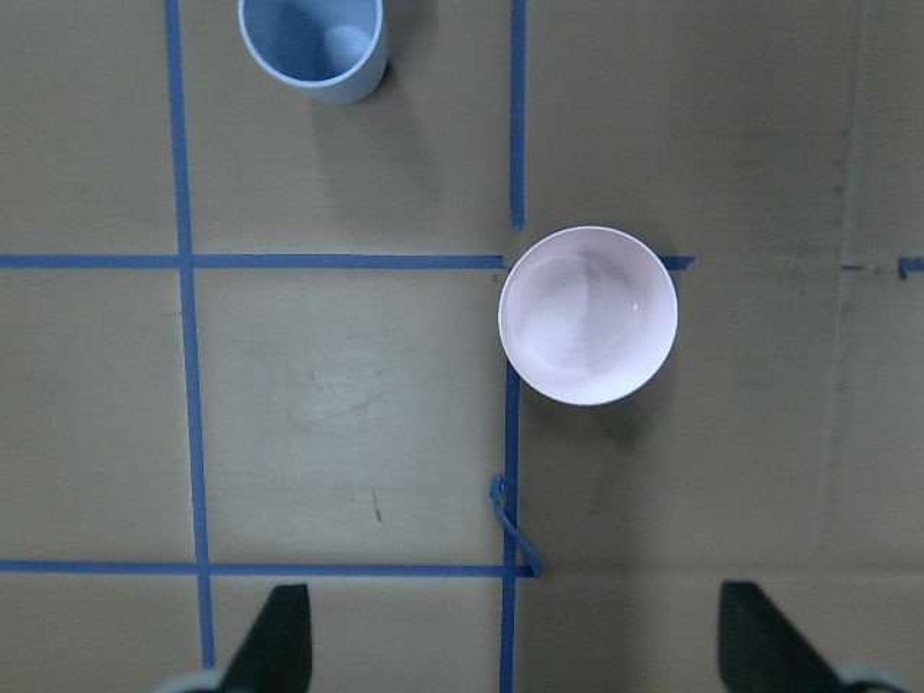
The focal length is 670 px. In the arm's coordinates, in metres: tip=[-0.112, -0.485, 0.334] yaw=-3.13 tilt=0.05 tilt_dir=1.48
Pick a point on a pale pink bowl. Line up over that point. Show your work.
Pale pink bowl: at (588, 315)
Where the gripper would land: (485, 354)
Error right in the picture ≈ 0.075 m
Error up in the picture ≈ 0.029 m
Picture right, in the arm's axes = (cos(yaw), sin(yaw)) = (cos(-3.13), sin(-3.13)) = (-1.000, -0.012)
Picture up, in the arm's axes = (-sin(yaw), cos(yaw)) = (0.012, -1.000)
Move = error right × picture right + error up × picture up = 0.075 × (-1.000, -0.012) + 0.029 × (0.012, -1.000) = (-0.075, -0.030) m
Target = tip + move = (-0.112, -0.485) + (-0.075, -0.030) = (-0.187, -0.515) m
Length of the move = √((-0.075)² + (-0.030)²) = 0.081 m
Lined up before the move (within 0.02 m)? 0.081 ≥ 0.02, so no
